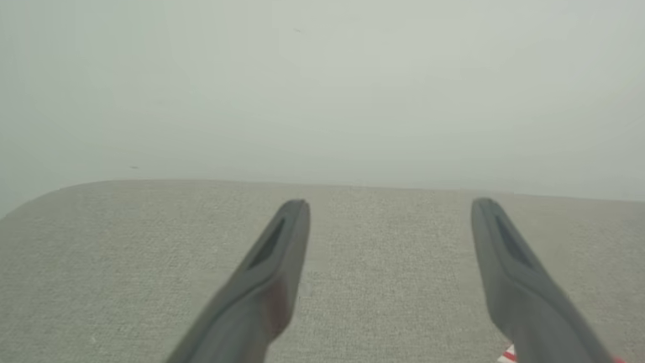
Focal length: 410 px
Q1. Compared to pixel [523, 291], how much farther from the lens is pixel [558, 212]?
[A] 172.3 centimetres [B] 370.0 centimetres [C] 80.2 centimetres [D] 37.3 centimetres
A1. D

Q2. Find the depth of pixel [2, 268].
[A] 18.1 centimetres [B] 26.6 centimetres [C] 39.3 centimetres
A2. C

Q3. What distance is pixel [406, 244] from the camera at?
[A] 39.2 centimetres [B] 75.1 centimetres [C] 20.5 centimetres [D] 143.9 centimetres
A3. A

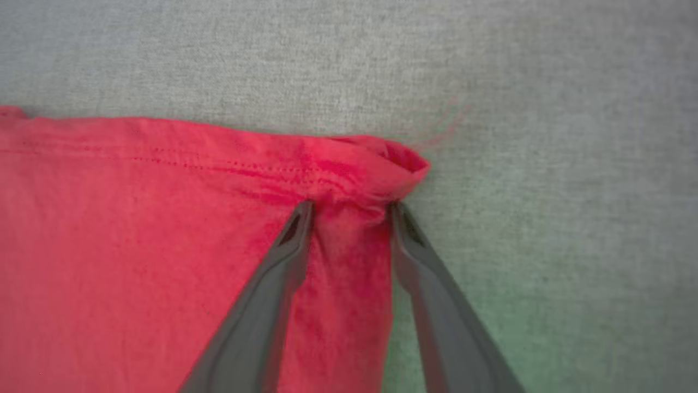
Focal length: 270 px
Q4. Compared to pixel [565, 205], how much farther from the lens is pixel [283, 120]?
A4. 2.7 centimetres

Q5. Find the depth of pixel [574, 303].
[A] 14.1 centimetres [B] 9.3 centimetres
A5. B

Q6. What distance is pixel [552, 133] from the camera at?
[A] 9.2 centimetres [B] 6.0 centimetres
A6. A

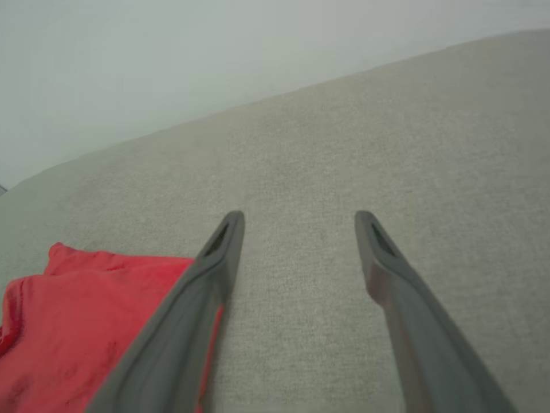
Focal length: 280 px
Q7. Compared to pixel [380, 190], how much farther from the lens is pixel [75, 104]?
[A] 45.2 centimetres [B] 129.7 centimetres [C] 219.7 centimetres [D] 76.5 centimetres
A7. A

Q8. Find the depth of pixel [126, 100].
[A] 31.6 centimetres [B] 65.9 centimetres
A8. B

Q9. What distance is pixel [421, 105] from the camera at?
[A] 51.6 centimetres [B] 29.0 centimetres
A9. B

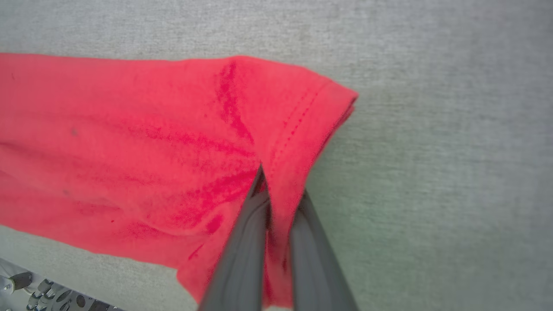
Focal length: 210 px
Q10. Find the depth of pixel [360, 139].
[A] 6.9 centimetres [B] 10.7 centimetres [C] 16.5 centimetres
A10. B

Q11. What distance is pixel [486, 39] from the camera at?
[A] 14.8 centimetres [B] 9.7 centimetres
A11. B

